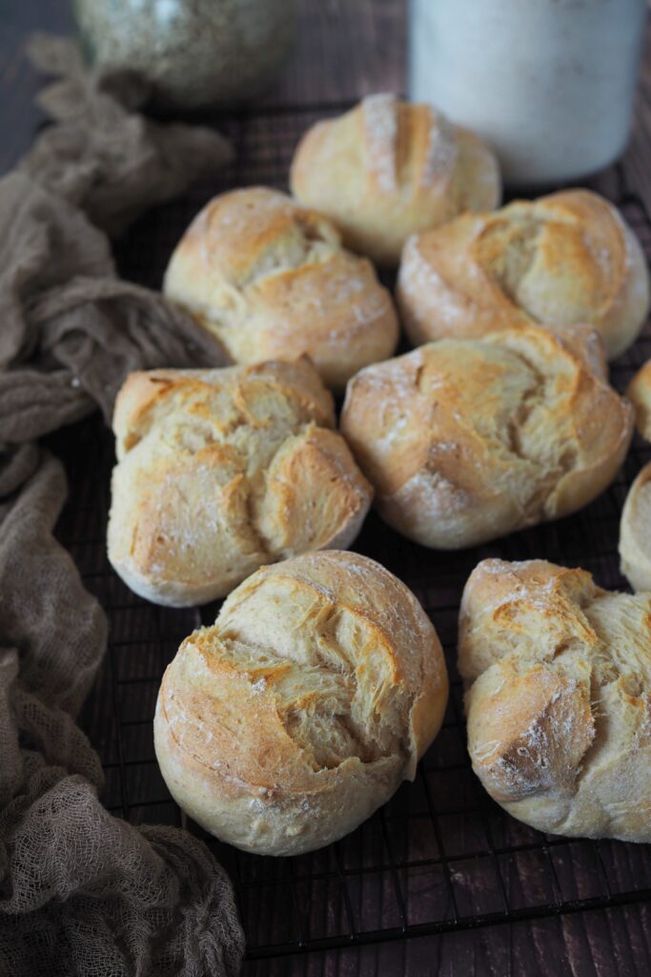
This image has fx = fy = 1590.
direct distance the crusty bread roll seen at [300, 703]–point [467, 439] ... 5 in
line length point [346, 335] to point [230, 480] ... 4 in
camera proximity point [467, 439] vs the crusty bread roll seen at [300, 703] ... The crusty bread roll seen at [300, 703]
depth reading for point [163, 467] ... 21 in
point [346, 335] camera range ... 23 in
point [230, 480] depth from viewpoint ... 21 in
